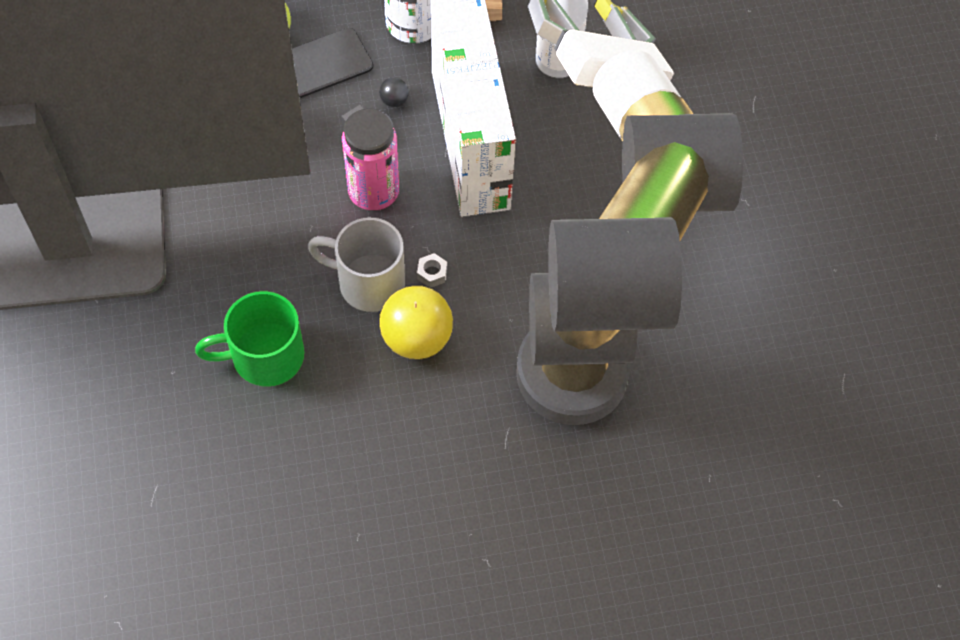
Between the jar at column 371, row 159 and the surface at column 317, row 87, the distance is 0.2 m.
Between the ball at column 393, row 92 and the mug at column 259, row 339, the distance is 0.4 m.
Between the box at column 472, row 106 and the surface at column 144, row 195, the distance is 0.4 m.
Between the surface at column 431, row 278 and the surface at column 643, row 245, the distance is 0.5 m.
